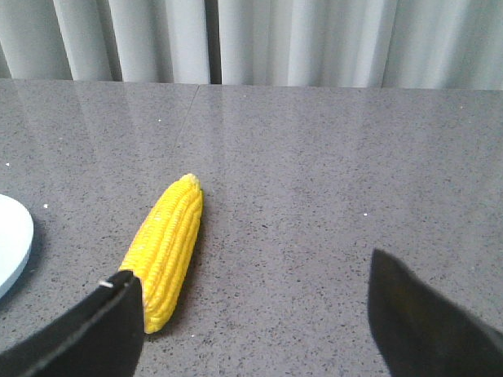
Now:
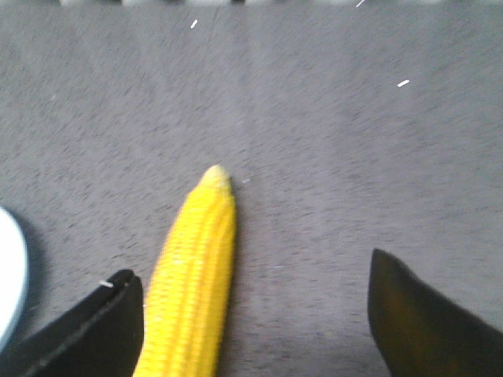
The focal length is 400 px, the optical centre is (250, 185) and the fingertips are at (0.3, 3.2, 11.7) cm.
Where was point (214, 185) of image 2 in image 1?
[189, 181]
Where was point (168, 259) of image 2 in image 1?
[150, 218]
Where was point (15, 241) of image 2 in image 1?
[25, 223]
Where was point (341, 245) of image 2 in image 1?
[284, 228]
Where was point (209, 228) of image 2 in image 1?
[183, 202]
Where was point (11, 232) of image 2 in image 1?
[23, 216]
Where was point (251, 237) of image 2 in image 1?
[214, 224]
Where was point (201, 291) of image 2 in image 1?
[174, 236]
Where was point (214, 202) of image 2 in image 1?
[188, 189]
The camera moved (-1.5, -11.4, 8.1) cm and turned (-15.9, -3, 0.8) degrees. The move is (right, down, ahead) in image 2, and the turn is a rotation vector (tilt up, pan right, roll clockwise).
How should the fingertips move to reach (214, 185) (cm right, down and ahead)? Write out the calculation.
Match in image 1: (189, 181)
Lens distortion: small
Without the rotation = (189, 181) rotated by (15.9, 3, -0.8) degrees = (207, 68)
Shift in y = 68 − 185 = -117 px
Pixels from centre = 68 − 185 = -117 px
Depth = (focal length × move down − pixels from centre × move ahead) / shift = (400 × (-11.4) − (-117) × 8.1) / (-117) = (-4560 − (-947.7)) / (-117) = -3612.3 / (-117) = 30.9 cm
Right of the camera = (x − centre x) × depth / focal length = (214 − 250) × 30.9 / 400 = -2.8 cm
Down from the camera = (y − centre y) × depth / focal length = (185 − 185) × 30.9 / 400 = 0.0 cm
Offset = (right, down, depth) − fingertips = (-2.8, 0.0, 30.9) − (0.3, 3.2, 11.7) = (-3.1, -3.2, 19.2) cm
Between the fingers? no
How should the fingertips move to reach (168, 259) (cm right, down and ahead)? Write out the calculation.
Match in image 1: (150, 218)
Lens distortion: small
Without the rotation = (150, 218) rotated by (15.9, 3, -0.8) degrees = (170, 107)
Shift in y = 107 − 259 = -152 px
Pixels from centre = 107 − 185 = -78 px
Depth = (focal length × move down − pixels from centre × move ahead) / shift = (400 × (-11.4) − (-78) × 8.1) / (-152) = (-4560 − (-631.8)) / (-152) = -3928.2 / (-152) = 25.8 cm
Right of the camera = (x − centre x) × depth / focal length = (168 − 250) × 25.8 / 400 = -5.3 cm
Down from the camera = (y − centre y) × depth / focal length = (259 − 185) × 25.8 / 400 = 4.8 cm
Offset = (right, down, depth) − fingertips = (-5.3, 4.8, 25.8) − (0.3, 3.2, 11.7) = (-5.6, 1.6, 14.1) cm
Between the fingers? no
